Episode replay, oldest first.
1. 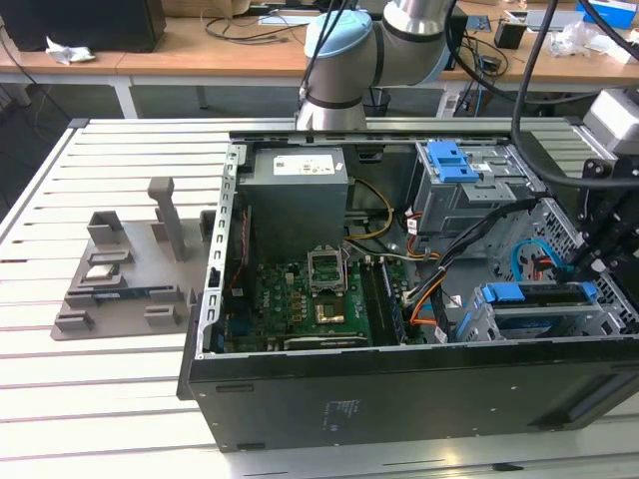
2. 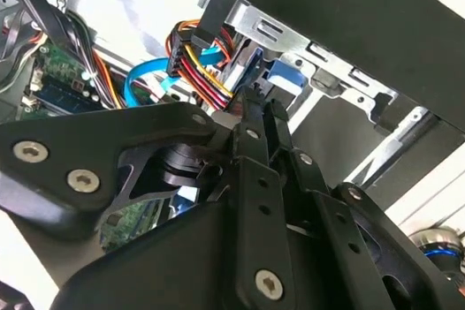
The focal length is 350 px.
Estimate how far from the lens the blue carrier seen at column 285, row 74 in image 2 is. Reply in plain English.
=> That's 6.4 inches.
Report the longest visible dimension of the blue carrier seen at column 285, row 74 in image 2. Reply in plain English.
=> Maybe 0.7 inches.
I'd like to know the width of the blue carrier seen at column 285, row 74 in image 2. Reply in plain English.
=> Around 0.4 inches, I'd say.
